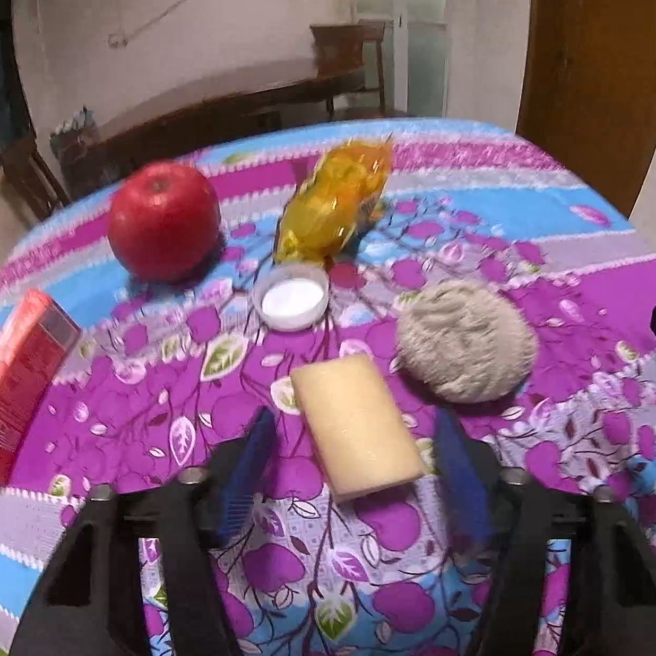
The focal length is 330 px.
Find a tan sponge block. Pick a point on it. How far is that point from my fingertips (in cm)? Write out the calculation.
Where the fingertips would meet: at (353, 411), depth ≈ 13.1 cm
Tan sponge block: at (358, 425), depth ≈ 10.2 cm
Forward = object depth - fingertip depth = 10.2 - 13.1 = -2.9 cm
Right of the fingertips ≈ 0.2 cm
Down from the fingertips ≈ -0.3 cm
Distance = √(forward² + right² + down²) = √((-2.9)² + 0.2² + (-0.3)²) = 2.9 cm
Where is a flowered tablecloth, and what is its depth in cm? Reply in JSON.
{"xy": [594, 295], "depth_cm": 16.9}
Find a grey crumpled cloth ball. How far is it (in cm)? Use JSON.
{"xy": [467, 348], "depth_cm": 11.4}
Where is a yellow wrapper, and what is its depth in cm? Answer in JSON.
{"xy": [331, 205], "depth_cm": 17.4}
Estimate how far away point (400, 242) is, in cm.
20.0
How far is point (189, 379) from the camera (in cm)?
14.4
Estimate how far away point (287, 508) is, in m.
0.108
